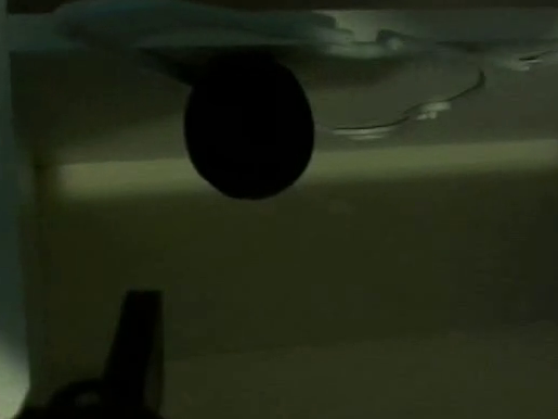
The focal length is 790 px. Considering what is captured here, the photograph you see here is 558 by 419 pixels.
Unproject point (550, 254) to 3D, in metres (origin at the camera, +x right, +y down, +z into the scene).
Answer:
(0.245, 0.041, 0.738)

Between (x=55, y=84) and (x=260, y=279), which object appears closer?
(x=55, y=84)

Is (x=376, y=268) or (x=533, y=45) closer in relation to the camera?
(x=533, y=45)

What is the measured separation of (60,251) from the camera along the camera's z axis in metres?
0.616

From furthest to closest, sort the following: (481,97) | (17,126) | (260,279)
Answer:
(260,279) → (481,97) → (17,126)

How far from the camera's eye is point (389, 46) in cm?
30.5

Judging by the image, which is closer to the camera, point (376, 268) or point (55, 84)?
point (55, 84)

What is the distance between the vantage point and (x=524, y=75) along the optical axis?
1.345 feet

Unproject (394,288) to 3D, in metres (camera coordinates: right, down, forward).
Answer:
(0.099, 0.068, 0.695)

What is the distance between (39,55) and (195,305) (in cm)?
38.6

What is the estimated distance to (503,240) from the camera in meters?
0.725

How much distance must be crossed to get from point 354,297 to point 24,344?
447 millimetres

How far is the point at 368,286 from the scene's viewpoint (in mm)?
689

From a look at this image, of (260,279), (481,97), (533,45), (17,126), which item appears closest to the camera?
(17,126)

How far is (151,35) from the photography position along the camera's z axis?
259 millimetres

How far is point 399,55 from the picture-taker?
0.327 m

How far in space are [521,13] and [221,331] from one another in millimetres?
396

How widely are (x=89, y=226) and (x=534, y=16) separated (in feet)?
1.311

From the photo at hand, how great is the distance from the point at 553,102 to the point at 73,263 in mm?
367

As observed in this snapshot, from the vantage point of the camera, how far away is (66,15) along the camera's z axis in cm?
21.9

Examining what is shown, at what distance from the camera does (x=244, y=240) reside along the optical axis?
0.659 m

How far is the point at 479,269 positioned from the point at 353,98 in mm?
342

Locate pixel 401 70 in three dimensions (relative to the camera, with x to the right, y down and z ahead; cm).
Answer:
(5.4, -6.2, 35.9)
